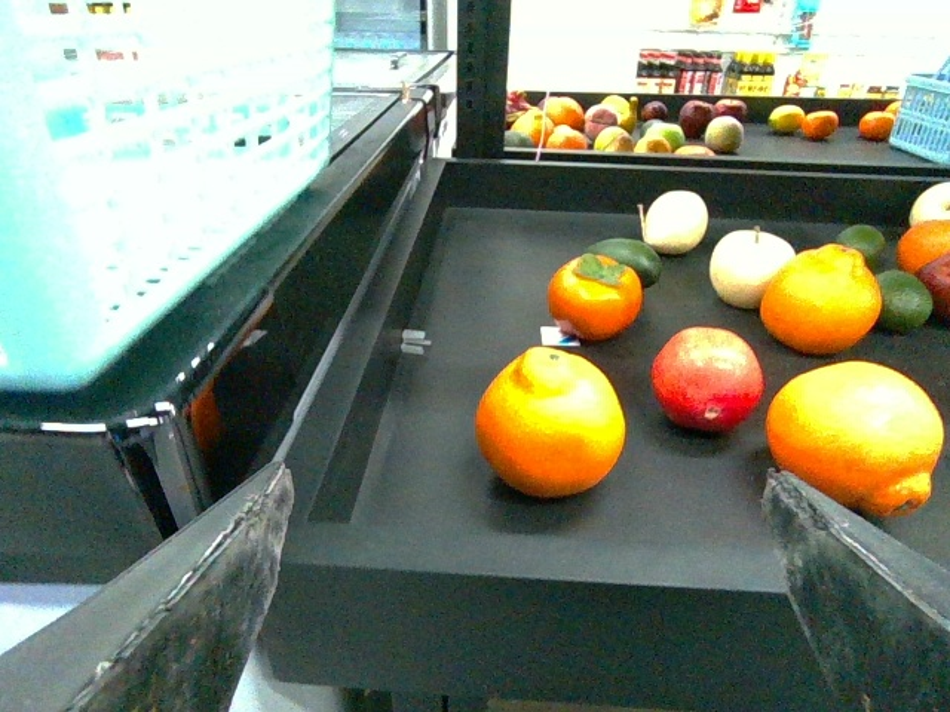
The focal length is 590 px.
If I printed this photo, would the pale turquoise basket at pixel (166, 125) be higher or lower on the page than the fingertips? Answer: In the photo, the pale turquoise basket at pixel (166, 125) appears higher than the fingertips.
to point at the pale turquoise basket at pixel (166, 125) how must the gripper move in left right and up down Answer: Left 5 inches, up 1 inch.
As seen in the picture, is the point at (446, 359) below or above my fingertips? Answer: In the picture, the point at (446, 359) is above the fingertips.
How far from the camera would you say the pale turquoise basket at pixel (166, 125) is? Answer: 8 inches.
